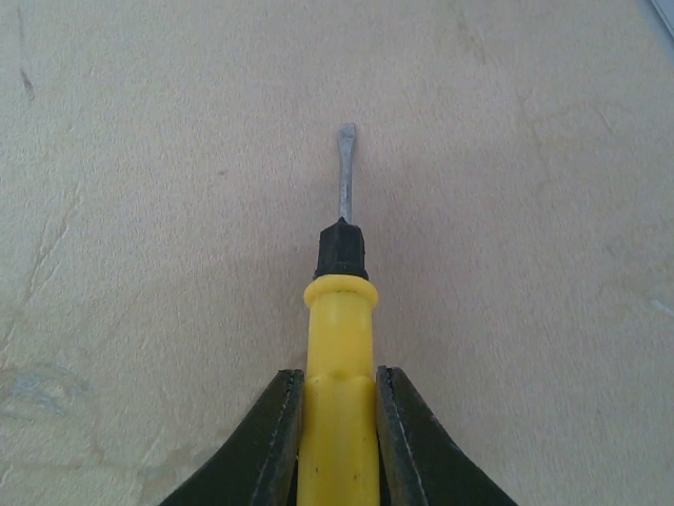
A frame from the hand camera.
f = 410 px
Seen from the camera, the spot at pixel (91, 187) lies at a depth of 14 cm.
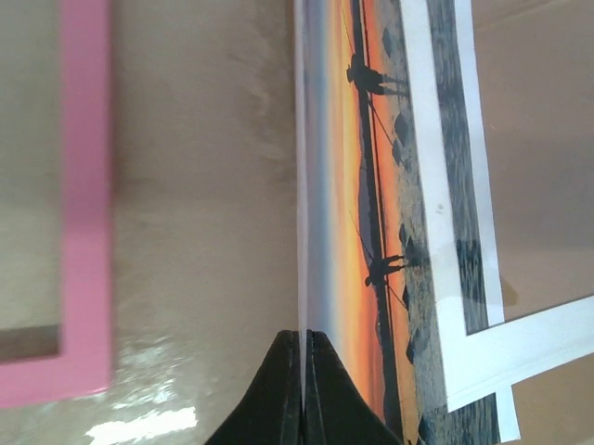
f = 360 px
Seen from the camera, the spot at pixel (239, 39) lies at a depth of 22 cm.
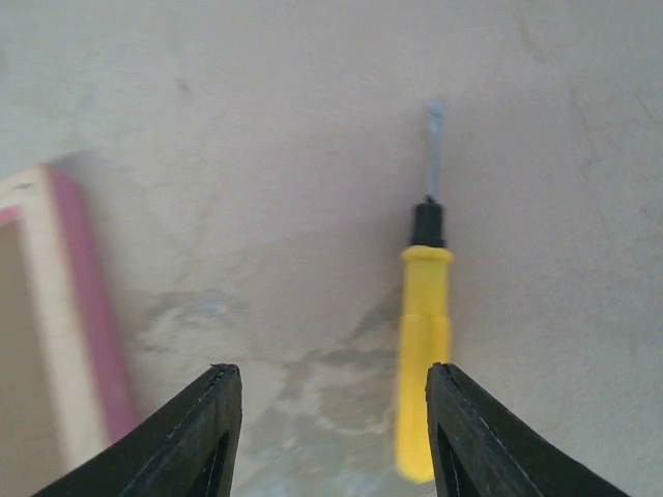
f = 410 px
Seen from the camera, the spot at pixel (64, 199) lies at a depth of 18 cm.
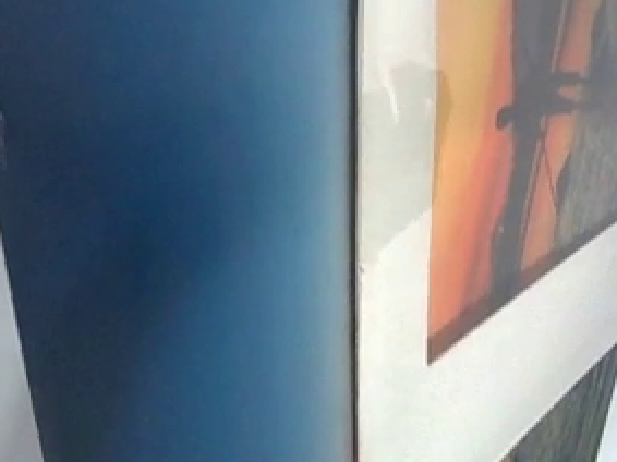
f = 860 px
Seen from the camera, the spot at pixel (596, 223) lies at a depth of 26 cm.
